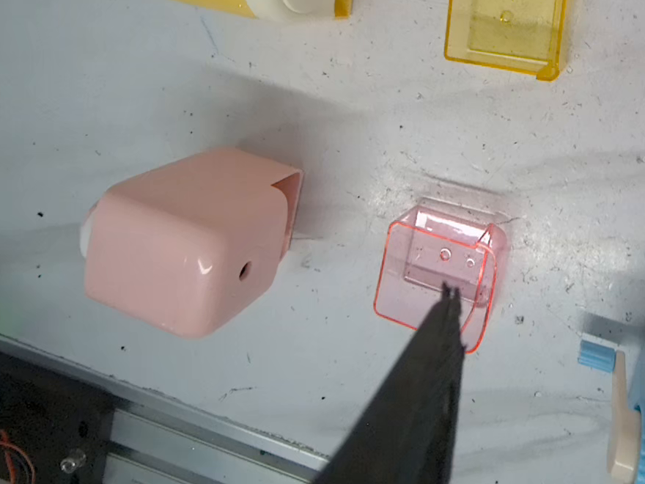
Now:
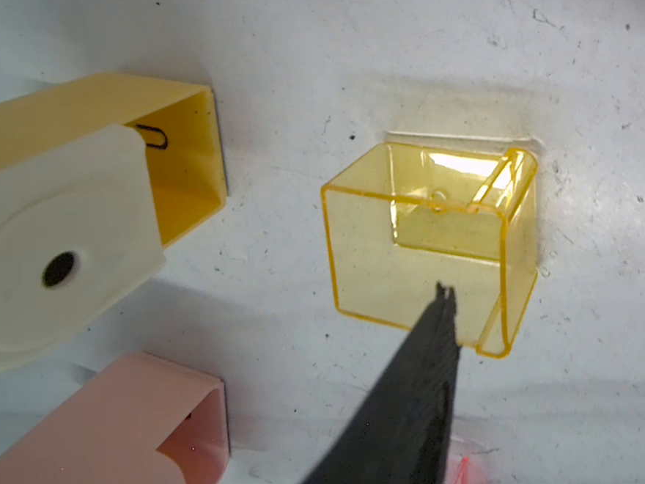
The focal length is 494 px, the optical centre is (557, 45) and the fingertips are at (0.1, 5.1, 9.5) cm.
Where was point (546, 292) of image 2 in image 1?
[568, 85]
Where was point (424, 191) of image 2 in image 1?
[496, 12]
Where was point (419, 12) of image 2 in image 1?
out of view
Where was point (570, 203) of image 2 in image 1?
[592, 19]
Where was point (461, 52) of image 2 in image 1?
out of view
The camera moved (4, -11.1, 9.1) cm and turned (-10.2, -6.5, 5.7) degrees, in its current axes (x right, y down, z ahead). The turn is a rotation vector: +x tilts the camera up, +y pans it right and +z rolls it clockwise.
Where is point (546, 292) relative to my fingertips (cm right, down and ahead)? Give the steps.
Same point in image 1: (568, 85)
Lens distortion: small
With the camera's turn undone = (568, 85) rotated by (10.2, 6.5, -5.7) degrees = (624, -7)
Disparity in y = -7 - 292 = -299 px
Pixels from centre = -7 - 45 = -52 px
Depth = (focal length * move down - pixels from centre * move ahead) / disparity = (494 * (-11.1) - (-52) * 9.1) / (-299) = (-5483.4 - (-473.2)) / (-299) = -5010.2 / (-299) = 16.8 cm
Right of the camera ≈ -0.4 cm
Down from the camera ≈ 7.9 cm
From the fingertips = (right, down, depth) - fingertips = (-0.4, 7.9, 16.8) - (0.1, 5.1, 9.5) = (-0.5, 2.8, 7.3) cm
Would closing now pinch that exact spot? no
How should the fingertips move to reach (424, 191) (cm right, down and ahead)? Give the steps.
Same point in image 1: (496, 12)
Lens distortion: small
With the camera's turn undone = (496, 12) rotated by (10.2, 6.5, -5.7) degrees = (544, -74)
Disparity in y = -74 - 191 = -265 px
Pixels from centre = -74 - 45 = -119 px
Depth = (focal length * move down - pixels from centre * move ahead) / disparity = (494 * (-11.1) - (-119) * 9.1) / (-265) = (-5483.4 - (-1082.9)) / (-265) = -4400.5 / (-265) = 16.6 cm
Right of the camera ≈ -4.5 cm
Down from the camera ≈ 4.6 cm
From the fingertips = (right, down, depth) - fingertips = (-4.5, 4.6, 16.6) - (0.1, 5.1, 9.5) = (-4.6, -0.5, 7.1) cm
Would closing now pinch that exact spot? no
